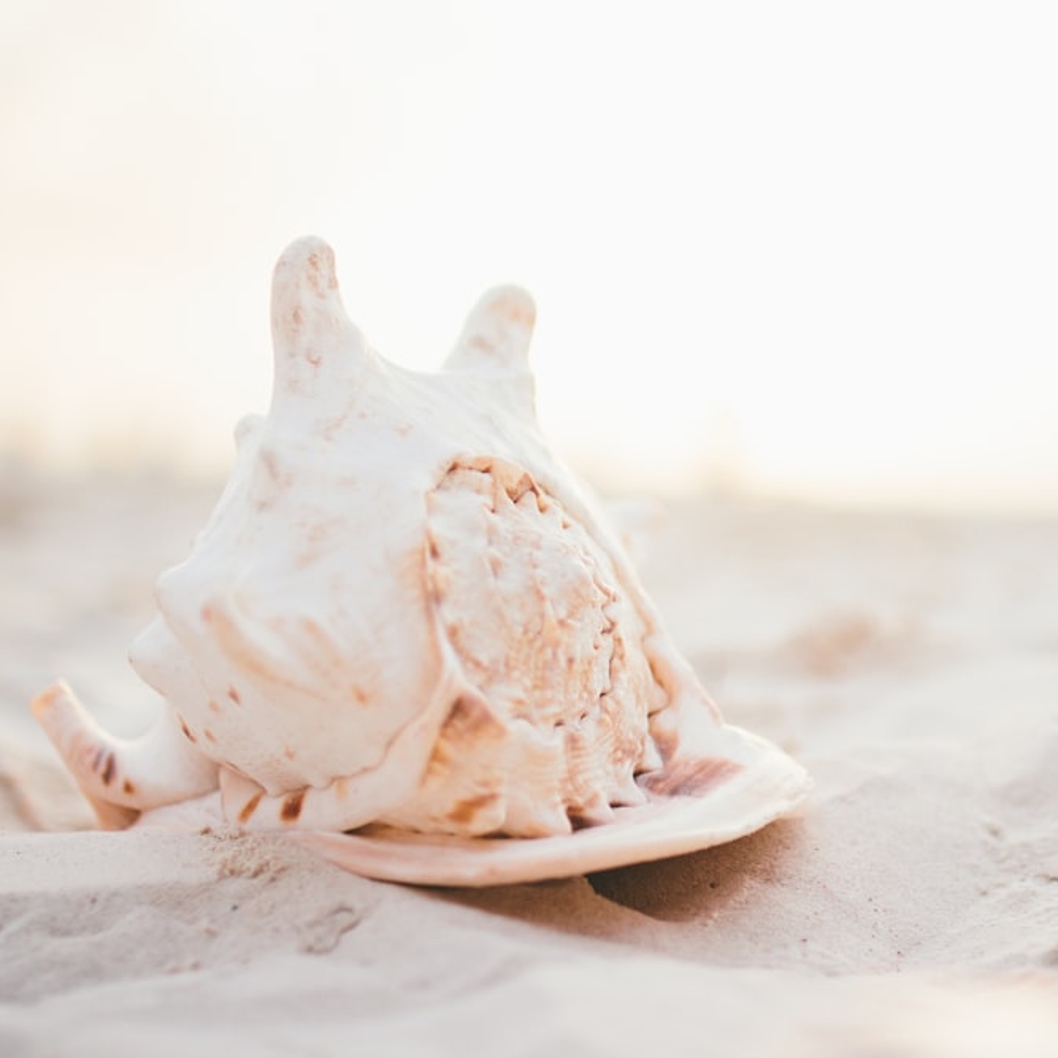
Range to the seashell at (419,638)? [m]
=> 0.239 meters.
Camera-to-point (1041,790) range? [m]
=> 0.340 meters.
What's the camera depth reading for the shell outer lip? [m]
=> 0.239 meters.
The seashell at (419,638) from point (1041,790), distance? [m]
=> 0.179 meters.
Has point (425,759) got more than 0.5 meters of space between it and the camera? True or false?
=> False.
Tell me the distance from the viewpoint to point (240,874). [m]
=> 0.243 meters.
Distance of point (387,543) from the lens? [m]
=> 0.244 meters.
